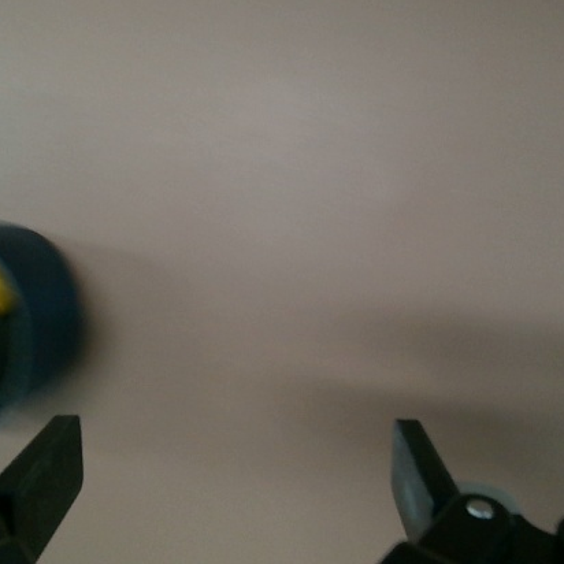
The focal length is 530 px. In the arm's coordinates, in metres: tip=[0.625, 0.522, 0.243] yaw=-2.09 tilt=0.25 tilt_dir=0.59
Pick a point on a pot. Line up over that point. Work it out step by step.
Pot: pixel (43, 319)
Where the gripper would land: (333, 312)
Offset right in the image ≈ -0.218 m
Offset up in the image ≈ -0.003 m
Image right, in the arm's axes = (cos(yaw), sin(yaw)) = (cos(-2.09), sin(-2.09)) = (-0.496, -0.868)
Image up, in the arm's axes = (-sin(yaw), cos(yaw)) = (0.868, -0.496)
Move = offset right × image right + offset up × image up = -0.218 × (-0.496, -0.868) + (-0.003) × (0.868, -0.496) = (0.106, 0.191) m
Goal = tip + move = (0.625, 0.522) + (0.106, 0.191) = (0.731, 0.713) m
Length of the move = √(0.106² + 0.191²) = 0.218 m
Lined up before moving (within 0.02 m)? 0.218 ≥ 0.02, so no
